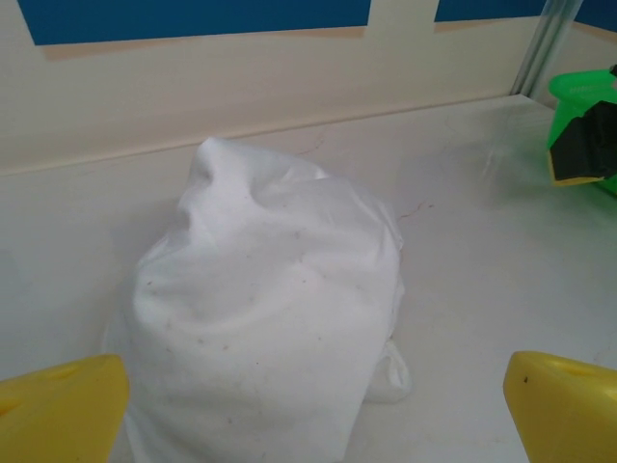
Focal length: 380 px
Query: Quick one: depth of the t-shirt at (270, 318)?
Result: 8.9 inches
Query: Quick one: depth of the point at (87, 162)?
Result: 18.4 inches
Query: Quick one: depth of the point at (65, 38)?
Result: 15.8 inches
Query: Quick one: depth of the point at (50, 261)?
Result: 13.3 inches
Query: Quick one: depth of the point at (42, 171)?
Result: 17.6 inches
Query: Quick one: depth of the point at (94, 192)?
Result: 16.5 inches
